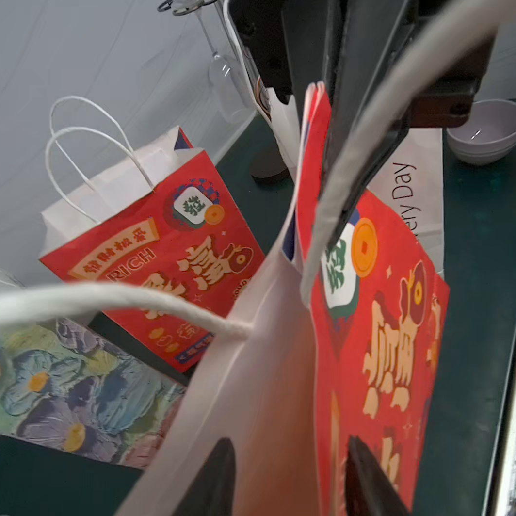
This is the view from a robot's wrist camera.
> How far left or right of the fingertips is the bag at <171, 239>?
Left by 14.4 centimeters.
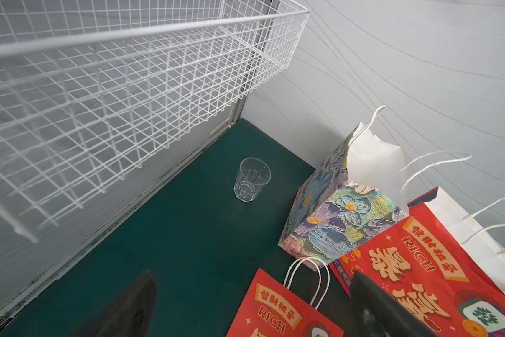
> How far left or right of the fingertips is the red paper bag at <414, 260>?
Right by 29.0 centimeters.
